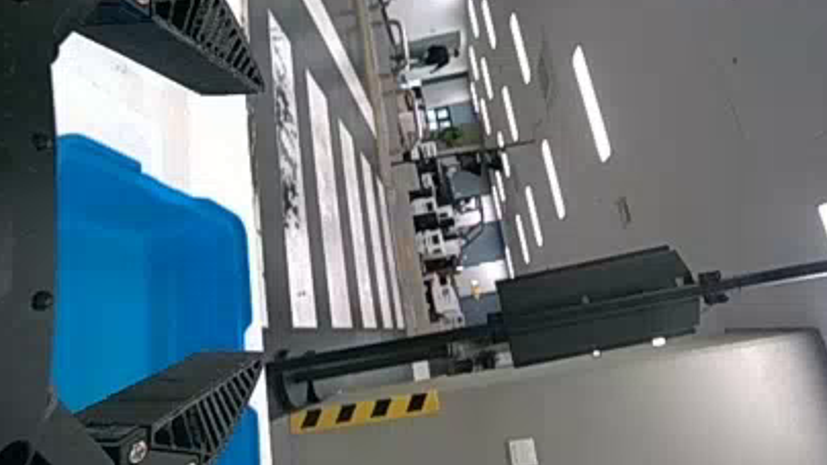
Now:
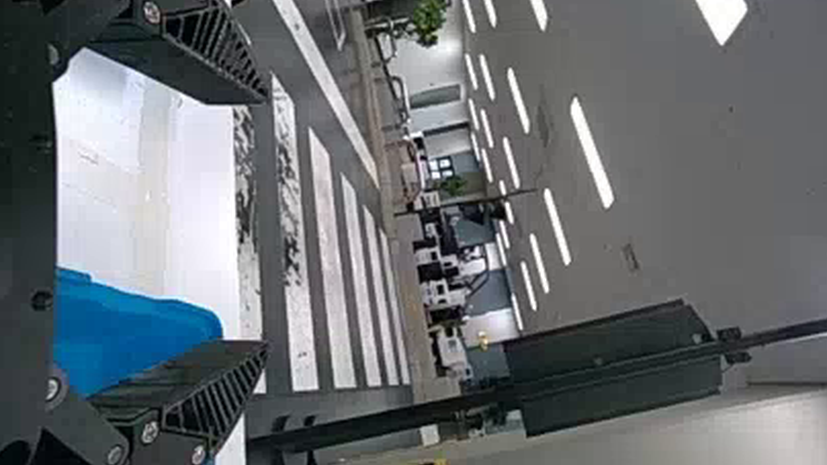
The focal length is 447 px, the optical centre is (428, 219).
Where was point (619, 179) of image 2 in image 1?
[617, 131]
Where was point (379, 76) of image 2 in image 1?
[377, 20]
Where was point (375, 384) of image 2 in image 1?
[371, 326]
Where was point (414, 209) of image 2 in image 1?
[411, 159]
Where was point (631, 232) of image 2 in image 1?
[625, 185]
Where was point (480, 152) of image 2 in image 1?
[478, 103]
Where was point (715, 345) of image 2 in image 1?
[696, 287]
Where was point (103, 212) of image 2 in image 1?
[134, 120]
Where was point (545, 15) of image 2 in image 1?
out of view
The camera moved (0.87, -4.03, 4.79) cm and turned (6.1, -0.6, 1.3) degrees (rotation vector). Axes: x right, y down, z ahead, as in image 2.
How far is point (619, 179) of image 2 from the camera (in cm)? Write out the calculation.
In image 1: (617, 131)
Lens distortion: small
Without the rotation = (617, 131) rotated by (-6.1, 0.6, -1.3) degrees = (618, 175)
Shift in y = 175 - 179 = -4 px, too small to triangulate
Depth ≈ 427.0 cm
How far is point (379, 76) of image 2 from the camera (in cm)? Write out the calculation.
In image 1: (377, 20)
Lens distortion: small
Without the rotation = (377, 20) rotated by (-6.1, 0.6, -1.3) degrees = (380, 76)
Shift in x = 380 - 379 = 1 px, too small to triangulate
Depth ≈ 772.8 cm
